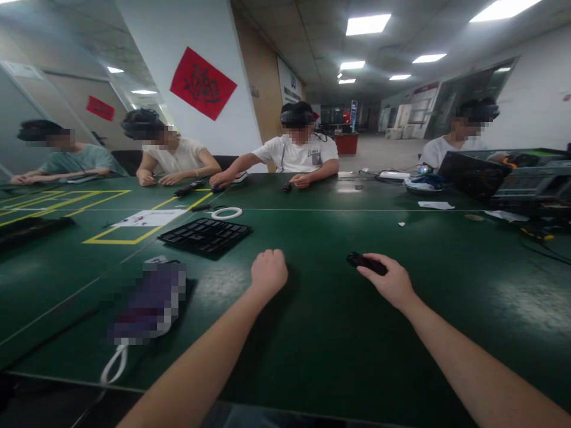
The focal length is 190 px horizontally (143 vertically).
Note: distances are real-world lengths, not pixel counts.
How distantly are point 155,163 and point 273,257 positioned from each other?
1538mm

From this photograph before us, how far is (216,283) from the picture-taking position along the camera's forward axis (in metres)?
0.424

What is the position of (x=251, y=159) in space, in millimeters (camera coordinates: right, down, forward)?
(-204, -458, 1194)

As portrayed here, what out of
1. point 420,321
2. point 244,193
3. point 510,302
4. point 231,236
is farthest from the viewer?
point 244,193

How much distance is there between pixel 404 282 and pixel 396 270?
3.0cm

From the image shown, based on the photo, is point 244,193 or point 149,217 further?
point 244,193

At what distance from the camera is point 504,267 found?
379 mm

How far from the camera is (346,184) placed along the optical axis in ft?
3.141

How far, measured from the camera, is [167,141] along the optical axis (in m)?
1.224

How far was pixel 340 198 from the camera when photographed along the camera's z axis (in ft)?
2.695

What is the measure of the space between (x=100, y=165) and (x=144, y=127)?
1.076 m

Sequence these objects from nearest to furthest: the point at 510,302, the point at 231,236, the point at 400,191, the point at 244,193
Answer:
the point at 510,302, the point at 231,236, the point at 400,191, the point at 244,193

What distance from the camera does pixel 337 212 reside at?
696 mm

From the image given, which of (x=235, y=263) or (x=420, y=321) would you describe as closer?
(x=420, y=321)

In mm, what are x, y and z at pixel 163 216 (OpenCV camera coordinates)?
(-488, 14, 818)

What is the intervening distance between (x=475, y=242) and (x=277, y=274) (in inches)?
22.51

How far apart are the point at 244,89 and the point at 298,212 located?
2785 millimetres

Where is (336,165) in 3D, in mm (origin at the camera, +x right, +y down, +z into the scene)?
(311, -384, 1075)

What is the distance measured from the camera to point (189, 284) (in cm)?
44.0

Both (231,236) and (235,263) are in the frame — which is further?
(231,236)

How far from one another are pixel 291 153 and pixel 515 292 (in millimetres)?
1256

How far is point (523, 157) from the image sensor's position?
83.7 centimetres

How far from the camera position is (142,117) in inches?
44.73
